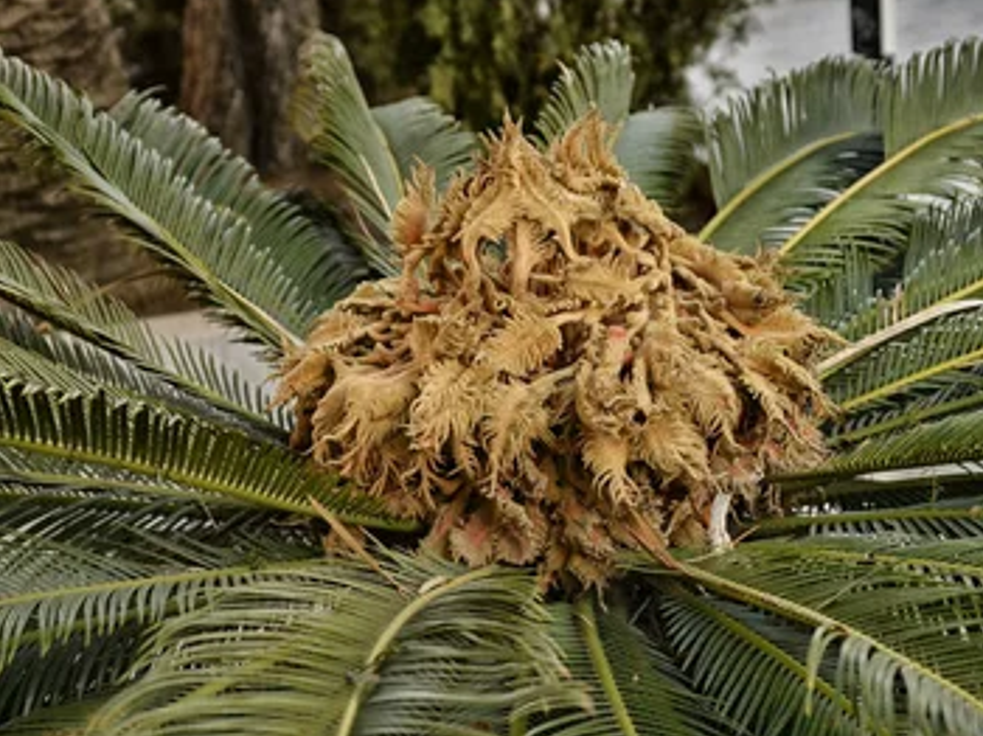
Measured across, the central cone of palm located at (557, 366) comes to 0.35 m.
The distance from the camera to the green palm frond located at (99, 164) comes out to 1.88 m.
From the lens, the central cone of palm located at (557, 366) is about 1.58 m away.
